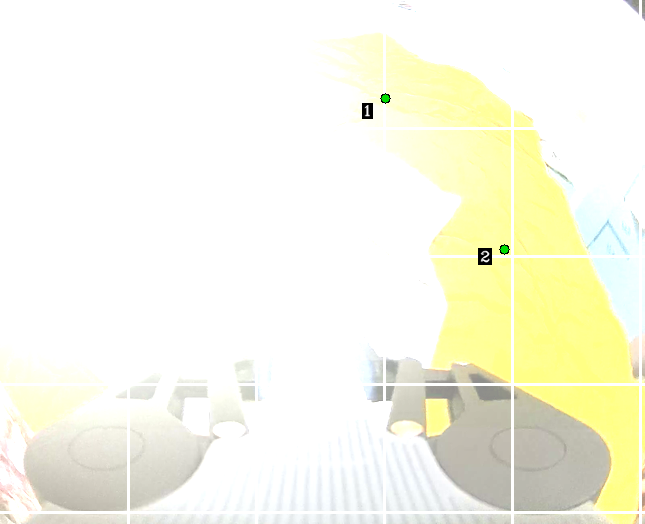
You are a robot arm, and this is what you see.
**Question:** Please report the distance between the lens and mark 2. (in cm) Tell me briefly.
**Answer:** Roughly 38.8 cm.

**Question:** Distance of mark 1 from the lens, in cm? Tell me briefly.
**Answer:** Depth: 90.0 cm.

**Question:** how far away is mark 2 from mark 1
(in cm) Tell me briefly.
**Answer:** Best guess: 76.3 cm.

